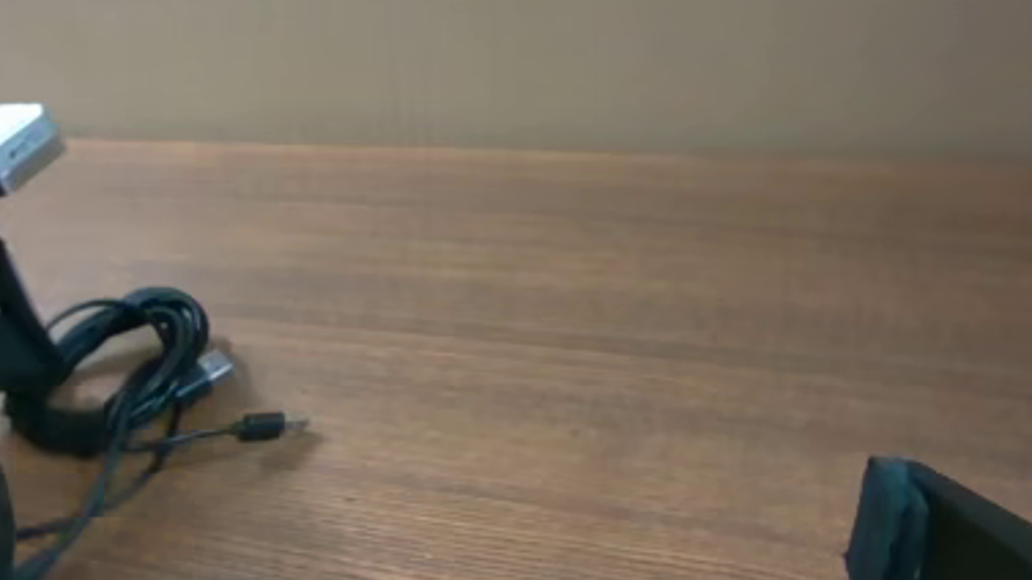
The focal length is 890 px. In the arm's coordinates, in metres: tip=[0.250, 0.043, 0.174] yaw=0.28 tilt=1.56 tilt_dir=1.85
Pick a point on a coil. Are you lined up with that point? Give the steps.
Coil: pixel (127, 367)
Where the gripper would land if it went straight down: below the picture
Error right in the picture ≈ -0.175 m
Error up in the picture ≈ 0.285 m
Picture right, in the arm's axes = (cos(yaw), sin(yaw)) = (cos(0.28), sin(0.28)) = (0.961, 0.276)
Picture up, in the arm's axes = (-sin(yaw), cos(yaw)) = (-0.276, 0.961)
Move = error right * picture right + error up * picture up = -0.175 * (0.961, 0.276) + 0.285 * (-0.276, 0.961) = (-0.247, 0.226) m
Goal = tip + move = (0.250, 0.043) + (-0.247, 0.226) = (0.003, 0.269) m
Length of the move = sqrt((-0.247)^2 + 0.226^2) = 0.335 m
Lined up (within 0.02 m)? 0.335 >= 0.02, so no
